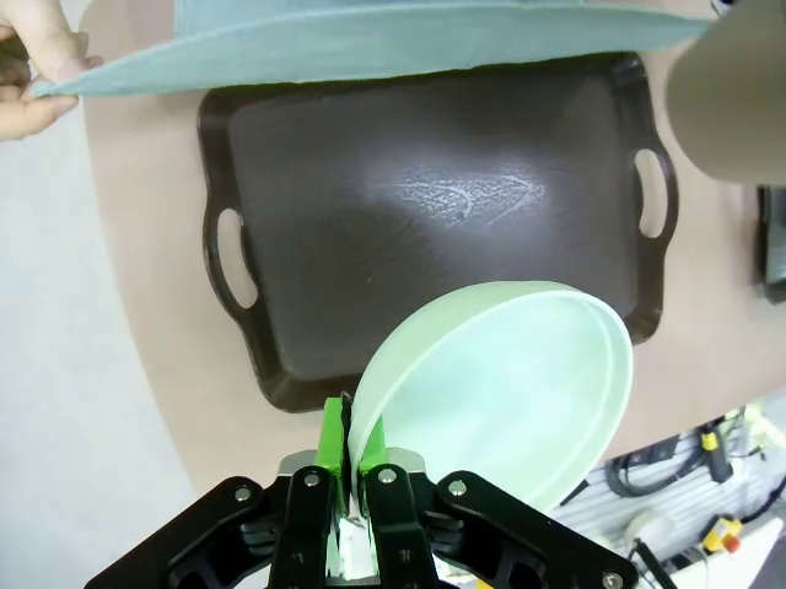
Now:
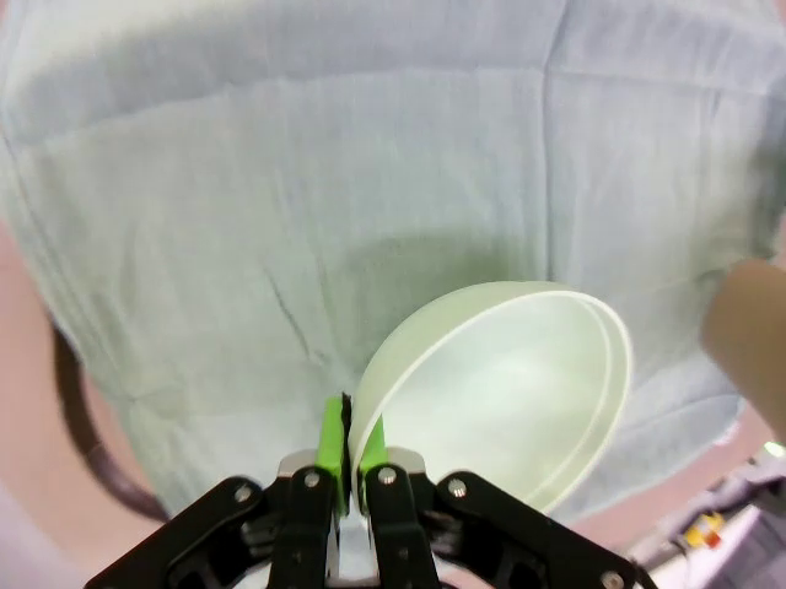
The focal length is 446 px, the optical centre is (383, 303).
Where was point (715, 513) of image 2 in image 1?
[736, 520]
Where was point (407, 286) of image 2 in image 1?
[378, 191]
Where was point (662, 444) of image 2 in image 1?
hidden
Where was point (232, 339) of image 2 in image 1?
[294, 214]
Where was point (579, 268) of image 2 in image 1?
[475, 186]
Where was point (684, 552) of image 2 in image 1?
[704, 558]
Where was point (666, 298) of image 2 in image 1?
[549, 213]
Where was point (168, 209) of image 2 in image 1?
[271, 151]
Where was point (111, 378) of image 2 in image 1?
[230, 232]
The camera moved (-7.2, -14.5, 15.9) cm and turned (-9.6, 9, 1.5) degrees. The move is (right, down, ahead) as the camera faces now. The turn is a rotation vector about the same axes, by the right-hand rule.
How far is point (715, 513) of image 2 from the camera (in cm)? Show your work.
Same point in image 1: (736, 520)
Lens distortion: too large to triangulate
Estimated depth ≈ 76.6 cm
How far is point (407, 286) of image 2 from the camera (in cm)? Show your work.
Same point in image 1: (378, 191)
Lens distortion: small
Without the rotation = (378, 191) rotated by (9.6, -9, -1.5) degrees = (300, 106)
Shift in y = 106 − 286 = -180 px
Pixels from centre = 106 − 303 = -197 px
Depth = (focal length × move down − pixels from centre × move ahead) / shift = (446 × (-14.5) − (-197) × 15.9) / (-180) = (-6467 − (-3132.3)) / (-180) = -3334.7 / (-180) = 18.5 cm
